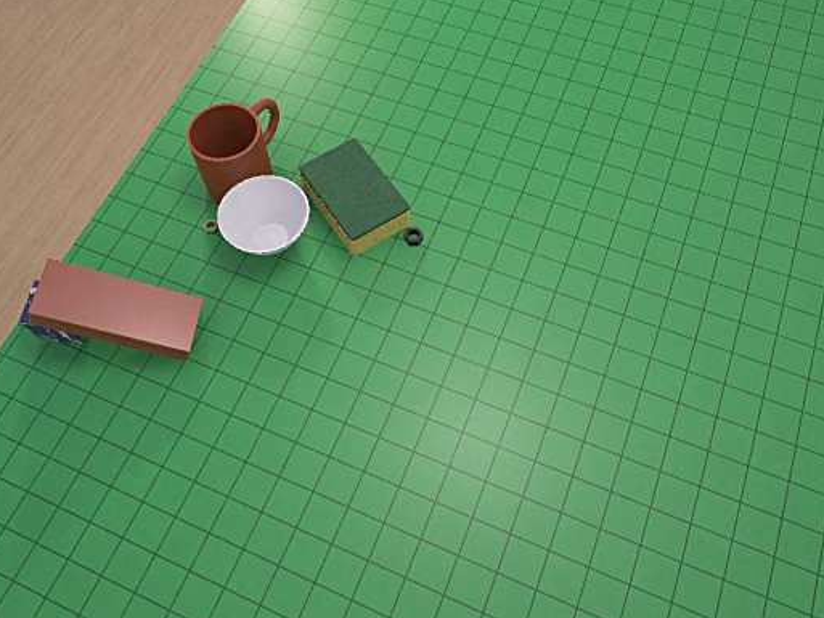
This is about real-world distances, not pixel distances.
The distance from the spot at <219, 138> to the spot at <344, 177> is 13.4 cm.
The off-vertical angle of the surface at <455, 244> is 90°.
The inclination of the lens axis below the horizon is 63°.
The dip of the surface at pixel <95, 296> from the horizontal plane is 22°.
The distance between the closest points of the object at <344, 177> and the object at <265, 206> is 1.8 cm.
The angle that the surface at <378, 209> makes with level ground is 0°.
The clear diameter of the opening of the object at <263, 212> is 8.1 cm.
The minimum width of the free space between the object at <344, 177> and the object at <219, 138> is 3.1 cm.
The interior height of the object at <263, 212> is 4.1 cm.
